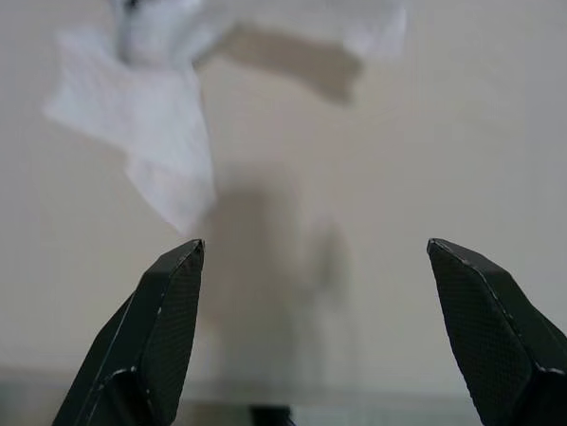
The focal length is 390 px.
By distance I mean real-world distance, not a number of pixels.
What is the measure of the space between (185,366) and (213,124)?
9.19 inches

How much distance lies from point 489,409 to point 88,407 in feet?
0.24

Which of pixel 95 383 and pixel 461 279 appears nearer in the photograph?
pixel 95 383

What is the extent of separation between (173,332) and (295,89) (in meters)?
0.26

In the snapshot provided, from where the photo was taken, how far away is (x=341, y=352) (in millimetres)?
262

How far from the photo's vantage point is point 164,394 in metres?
0.07

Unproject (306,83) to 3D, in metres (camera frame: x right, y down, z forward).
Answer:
(0.019, -0.106, 0.314)

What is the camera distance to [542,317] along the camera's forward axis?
0.243 ft

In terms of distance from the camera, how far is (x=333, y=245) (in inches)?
10.91

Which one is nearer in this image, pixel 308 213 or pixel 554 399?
pixel 554 399

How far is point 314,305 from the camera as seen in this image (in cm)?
26.9

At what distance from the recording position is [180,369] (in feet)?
0.27

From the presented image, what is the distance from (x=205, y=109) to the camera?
296 mm

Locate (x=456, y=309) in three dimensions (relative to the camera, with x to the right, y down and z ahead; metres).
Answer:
(0.042, 0.023, 0.093)

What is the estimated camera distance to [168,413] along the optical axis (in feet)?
0.25

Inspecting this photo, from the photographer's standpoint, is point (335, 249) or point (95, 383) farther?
point (335, 249)

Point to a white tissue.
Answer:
[146, 122]

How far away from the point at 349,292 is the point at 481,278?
0.19 m
